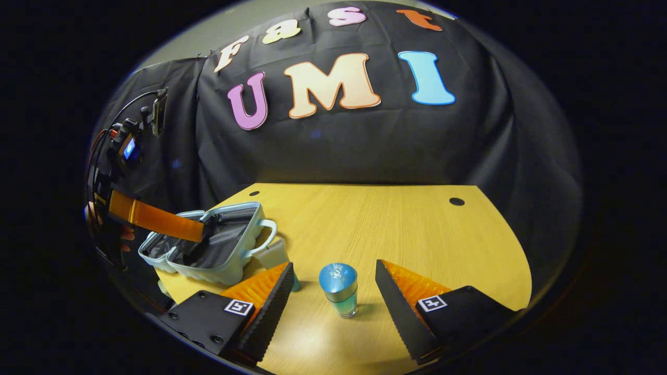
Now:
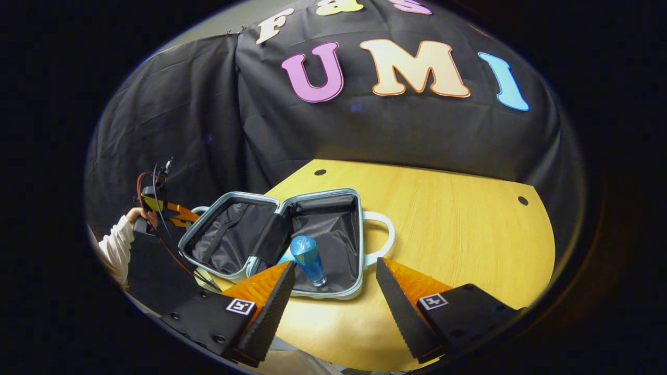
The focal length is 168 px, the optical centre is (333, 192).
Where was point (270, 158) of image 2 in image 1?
[220, 182]
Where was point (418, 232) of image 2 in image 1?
[309, 240]
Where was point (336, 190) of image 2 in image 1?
[246, 203]
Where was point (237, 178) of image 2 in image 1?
[191, 201]
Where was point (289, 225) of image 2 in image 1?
[210, 231]
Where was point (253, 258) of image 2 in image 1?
[174, 249]
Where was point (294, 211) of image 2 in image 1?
[217, 220]
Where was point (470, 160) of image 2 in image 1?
[391, 168]
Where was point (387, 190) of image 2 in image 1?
[298, 205]
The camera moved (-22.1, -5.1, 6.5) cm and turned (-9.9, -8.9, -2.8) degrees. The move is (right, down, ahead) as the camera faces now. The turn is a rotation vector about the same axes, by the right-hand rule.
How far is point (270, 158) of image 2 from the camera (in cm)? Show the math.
Same point in image 1: (220, 182)
Lens distortion: too large to triangulate
Depth: about 101.2 cm
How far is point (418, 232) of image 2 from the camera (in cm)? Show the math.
Same point in image 1: (309, 240)
Lens distortion: too large to triangulate
Depth: about 38.6 cm
